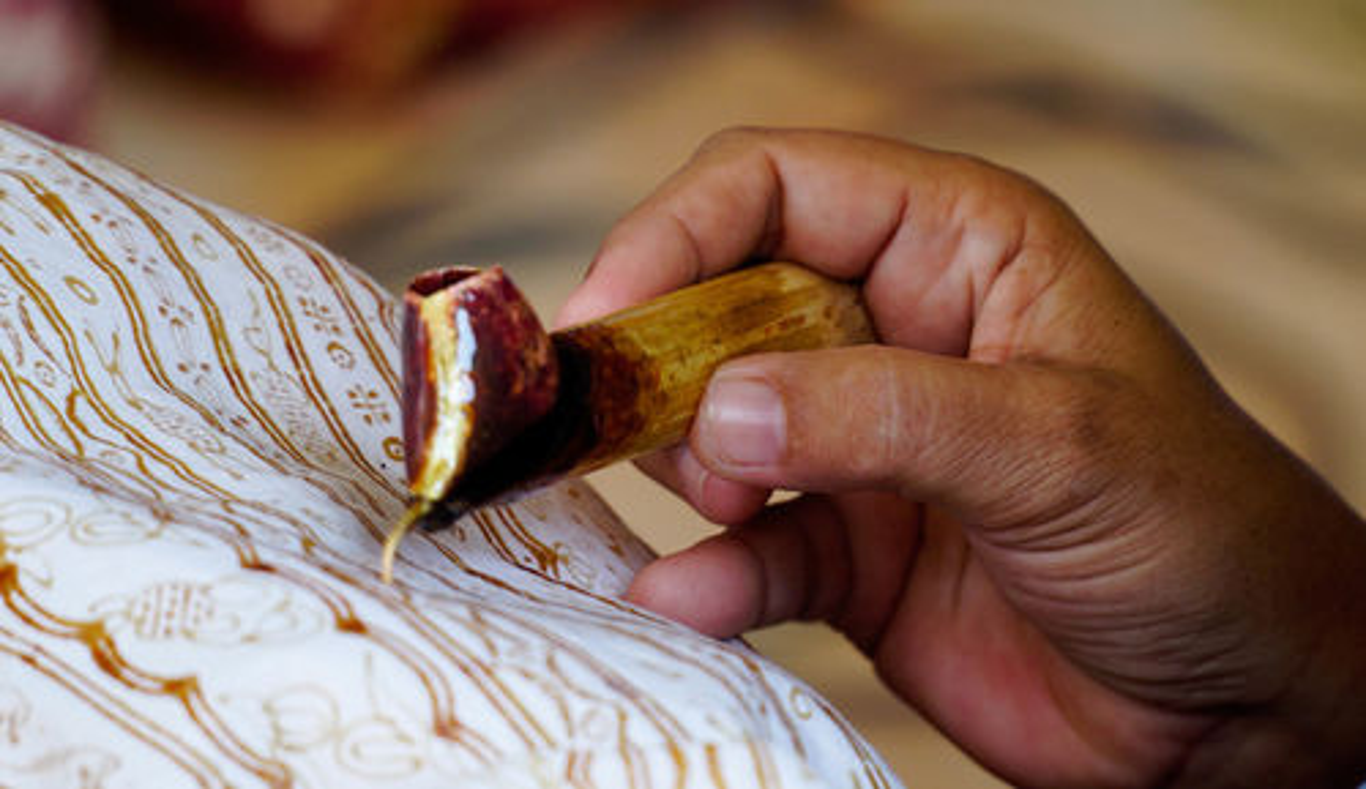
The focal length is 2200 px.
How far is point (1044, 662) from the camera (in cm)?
51.1
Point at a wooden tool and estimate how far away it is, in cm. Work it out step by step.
Location: (580, 378)
Endpoints: (405, 427), (853, 296)
Size in the image = √((853 − 405)² + (427 − 296)²) = 467 px
Actual size ≈ 7.2 cm
Distance = focal length × actual size ÷ size in the image = 2200 × 7.2 ÷ 467 = 33.9 cm
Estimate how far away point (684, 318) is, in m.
0.391
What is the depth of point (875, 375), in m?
0.395
